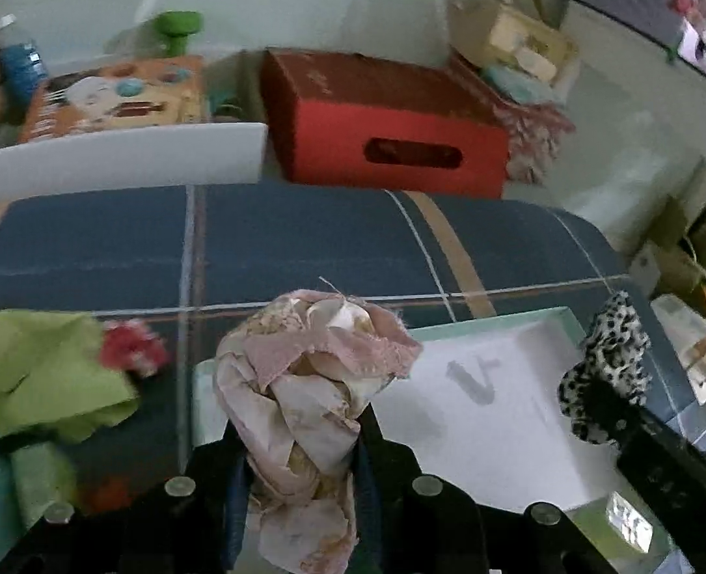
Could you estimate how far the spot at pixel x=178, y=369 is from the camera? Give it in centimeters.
It's about 22.2 cm away.

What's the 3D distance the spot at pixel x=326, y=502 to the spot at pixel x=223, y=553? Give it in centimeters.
I'd say 4.0 cm.

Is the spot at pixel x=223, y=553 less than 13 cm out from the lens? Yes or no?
yes

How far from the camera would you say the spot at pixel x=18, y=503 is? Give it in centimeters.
Around 11.6 cm.

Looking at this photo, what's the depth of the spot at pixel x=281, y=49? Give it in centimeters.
That's 56.2 cm.

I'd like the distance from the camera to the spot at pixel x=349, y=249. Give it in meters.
It's about 0.330 m away.

